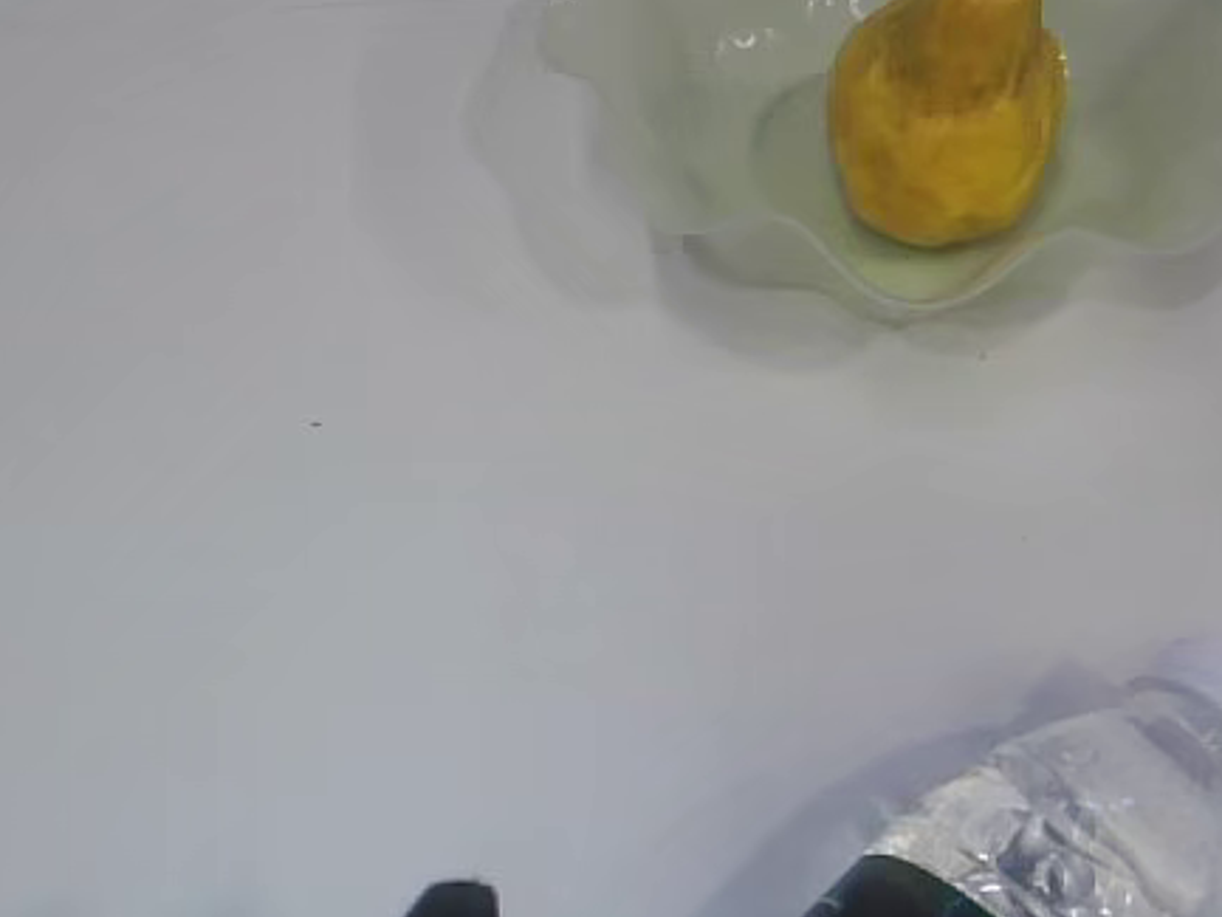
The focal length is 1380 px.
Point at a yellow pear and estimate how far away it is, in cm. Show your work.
Pixel: (949, 80)
Edge pixels: (831, 114), (1062, 114)
Span in the image = 1062 - 831 = 231 px
Actual span: about 6.5 cm
Depth = focal length * actual span / span in the image = 1380 * 6.5 / 231 = 38.8 cm
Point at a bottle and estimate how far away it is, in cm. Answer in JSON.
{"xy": [1062, 856], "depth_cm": 27.2}
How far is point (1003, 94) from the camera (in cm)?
37.8
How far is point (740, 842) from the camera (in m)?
0.327
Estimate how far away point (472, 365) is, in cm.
40.5
